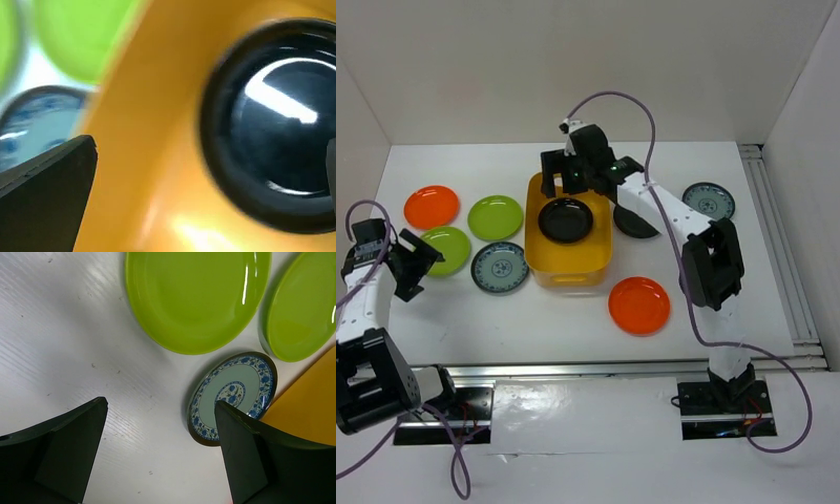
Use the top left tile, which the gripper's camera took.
the black plate at pixel (303,122) left/right of gripper: right
the black plate at pixel (303,122) along-axis distance ahead of gripper (mm): 87
